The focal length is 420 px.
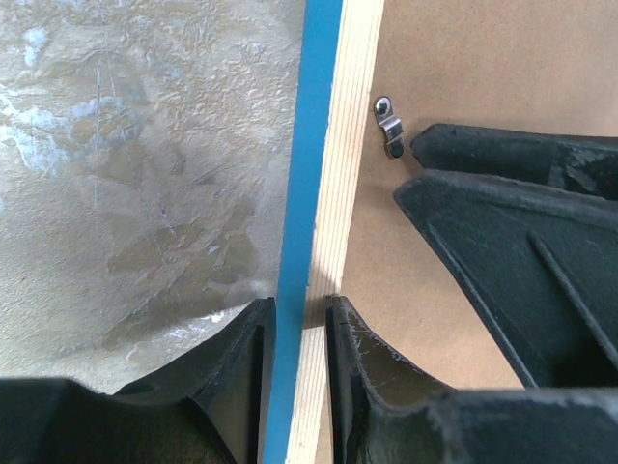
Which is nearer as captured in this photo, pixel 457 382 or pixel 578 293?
pixel 578 293

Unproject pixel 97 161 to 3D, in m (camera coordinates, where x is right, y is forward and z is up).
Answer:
(-0.058, 0.115, 0.019)

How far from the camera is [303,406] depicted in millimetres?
177

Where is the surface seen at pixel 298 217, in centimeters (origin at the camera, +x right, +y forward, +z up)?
(-0.3, 14.9, 0.5)

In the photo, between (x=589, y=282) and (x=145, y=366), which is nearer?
(x=589, y=282)

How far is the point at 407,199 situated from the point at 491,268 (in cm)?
3.0

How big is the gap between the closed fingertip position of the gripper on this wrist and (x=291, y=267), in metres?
0.016

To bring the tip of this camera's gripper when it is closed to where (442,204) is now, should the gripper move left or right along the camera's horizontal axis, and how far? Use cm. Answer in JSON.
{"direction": "right", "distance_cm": 3.8}

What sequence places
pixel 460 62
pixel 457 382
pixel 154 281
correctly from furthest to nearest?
pixel 457 382
pixel 460 62
pixel 154 281

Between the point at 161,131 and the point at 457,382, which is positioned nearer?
the point at 161,131

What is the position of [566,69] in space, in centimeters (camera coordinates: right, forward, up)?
(12.3, 19.3, 7.8)

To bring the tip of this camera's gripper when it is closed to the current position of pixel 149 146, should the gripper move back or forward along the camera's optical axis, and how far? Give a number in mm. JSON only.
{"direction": "back", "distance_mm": 28}

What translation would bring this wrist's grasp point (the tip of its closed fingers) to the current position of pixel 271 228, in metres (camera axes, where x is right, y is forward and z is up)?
(-0.010, 0.001, 0.028)

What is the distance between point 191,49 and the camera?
0.384ft

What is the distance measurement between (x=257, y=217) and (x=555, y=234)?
9.1cm

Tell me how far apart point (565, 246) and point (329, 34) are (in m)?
0.092

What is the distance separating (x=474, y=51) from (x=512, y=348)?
0.115 metres

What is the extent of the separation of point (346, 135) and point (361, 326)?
0.221ft

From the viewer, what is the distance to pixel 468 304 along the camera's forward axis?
0.209 meters

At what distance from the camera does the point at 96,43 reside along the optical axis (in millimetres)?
106

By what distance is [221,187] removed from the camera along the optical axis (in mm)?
135

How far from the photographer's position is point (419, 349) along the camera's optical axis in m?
0.203

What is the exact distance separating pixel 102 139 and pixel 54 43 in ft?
0.081

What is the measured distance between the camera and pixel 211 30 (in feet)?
0.387

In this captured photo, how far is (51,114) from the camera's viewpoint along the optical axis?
106 millimetres

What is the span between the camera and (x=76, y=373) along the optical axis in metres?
0.131

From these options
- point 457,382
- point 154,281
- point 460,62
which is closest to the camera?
point 154,281
